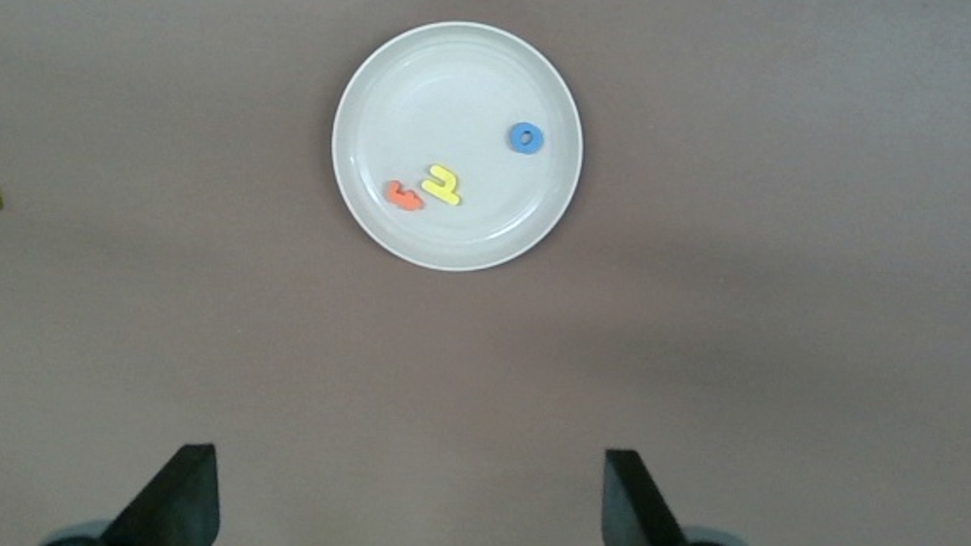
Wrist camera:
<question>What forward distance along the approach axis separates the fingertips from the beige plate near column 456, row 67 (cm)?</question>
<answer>37.8</answer>
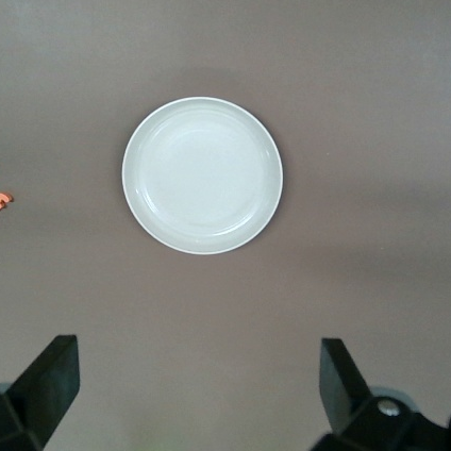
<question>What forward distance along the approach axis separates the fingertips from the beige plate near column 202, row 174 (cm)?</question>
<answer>37.1</answer>
